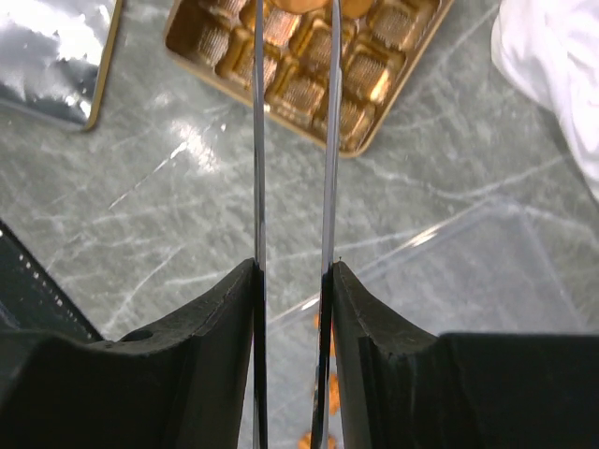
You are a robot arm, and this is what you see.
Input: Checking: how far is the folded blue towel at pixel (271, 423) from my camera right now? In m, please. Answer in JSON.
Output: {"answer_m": null}
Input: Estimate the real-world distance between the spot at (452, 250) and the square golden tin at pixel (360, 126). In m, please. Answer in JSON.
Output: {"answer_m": 0.151}
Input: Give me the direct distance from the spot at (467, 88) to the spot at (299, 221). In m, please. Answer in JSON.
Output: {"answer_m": 0.196}
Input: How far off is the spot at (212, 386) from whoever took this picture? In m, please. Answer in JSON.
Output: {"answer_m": 0.075}
